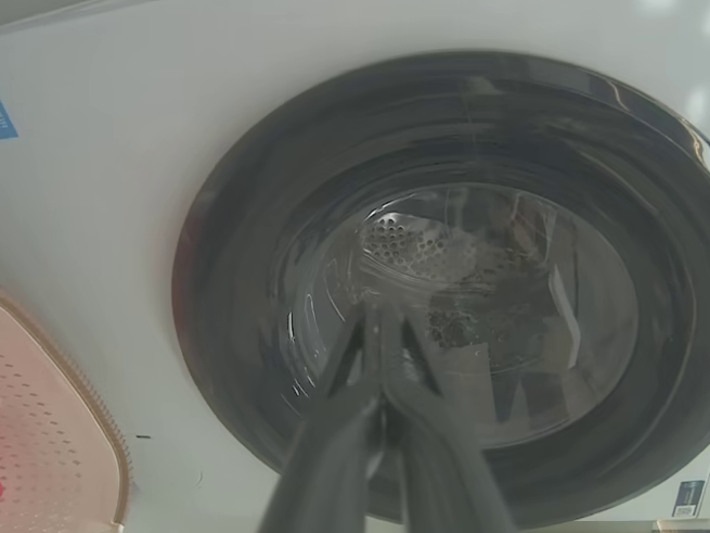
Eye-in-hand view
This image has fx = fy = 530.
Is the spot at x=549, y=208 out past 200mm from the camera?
Yes.

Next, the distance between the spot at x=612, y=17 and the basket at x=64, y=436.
580mm.

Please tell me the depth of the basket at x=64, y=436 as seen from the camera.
523mm.

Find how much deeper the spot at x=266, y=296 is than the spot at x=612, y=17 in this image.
141mm.

